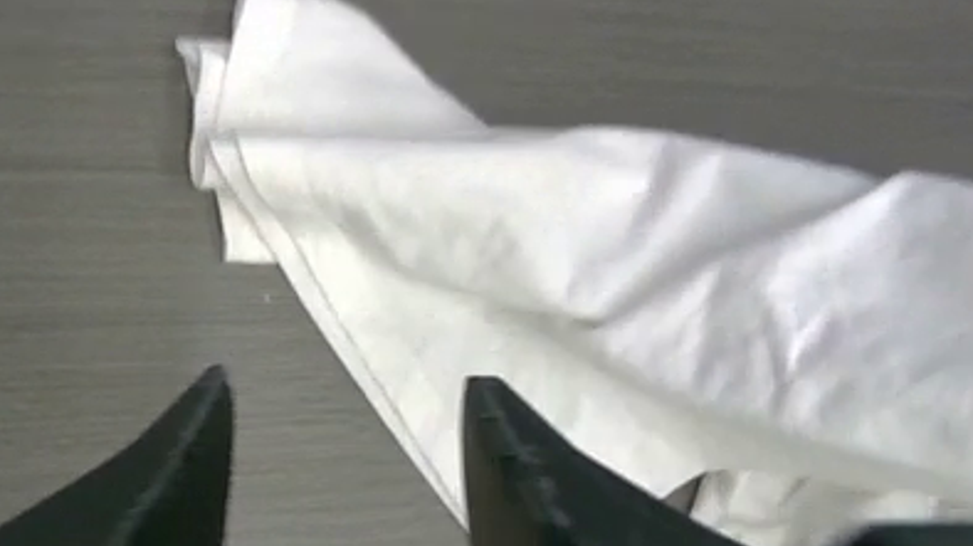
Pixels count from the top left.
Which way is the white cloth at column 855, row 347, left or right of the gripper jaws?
right
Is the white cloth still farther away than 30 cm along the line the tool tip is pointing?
no
